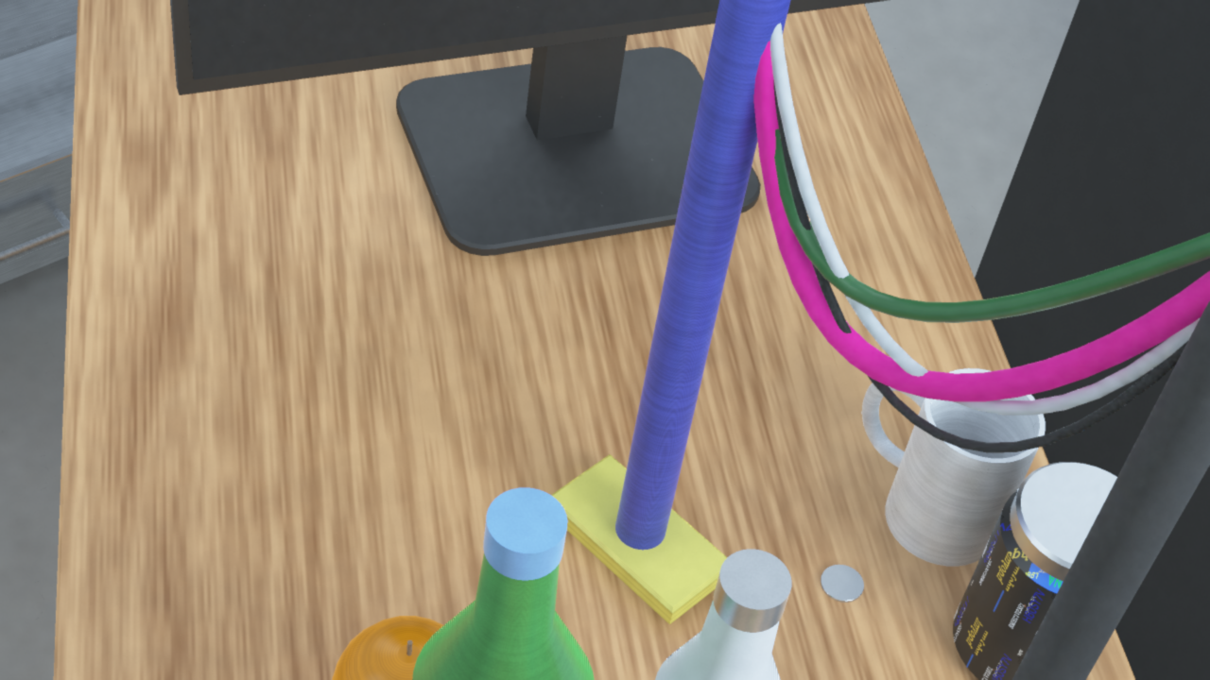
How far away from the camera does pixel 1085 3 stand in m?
1.85

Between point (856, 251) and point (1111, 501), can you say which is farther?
point (856, 251)

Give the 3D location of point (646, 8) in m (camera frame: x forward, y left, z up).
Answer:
(1.187, -0.026, 0.212)

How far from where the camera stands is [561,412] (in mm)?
1112

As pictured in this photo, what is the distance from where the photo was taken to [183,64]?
3.598 ft

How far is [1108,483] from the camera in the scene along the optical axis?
3.152 feet

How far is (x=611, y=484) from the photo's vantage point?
1.06m

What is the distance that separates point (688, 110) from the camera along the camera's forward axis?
4.249ft

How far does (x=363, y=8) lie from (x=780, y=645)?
448mm

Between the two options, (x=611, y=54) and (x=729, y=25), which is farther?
(x=611, y=54)

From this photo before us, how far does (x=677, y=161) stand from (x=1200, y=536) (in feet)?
2.32

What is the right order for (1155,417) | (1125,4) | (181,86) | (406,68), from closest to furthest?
(1155,417) < (181,86) < (406,68) < (1125,4)

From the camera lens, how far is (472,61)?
1319 millimetres

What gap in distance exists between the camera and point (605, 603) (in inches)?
40.32

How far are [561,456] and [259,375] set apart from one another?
0.612ft

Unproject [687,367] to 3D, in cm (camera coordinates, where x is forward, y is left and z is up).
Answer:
(91.9, -4.1, -1.4)

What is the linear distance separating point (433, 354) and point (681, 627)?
0.24m

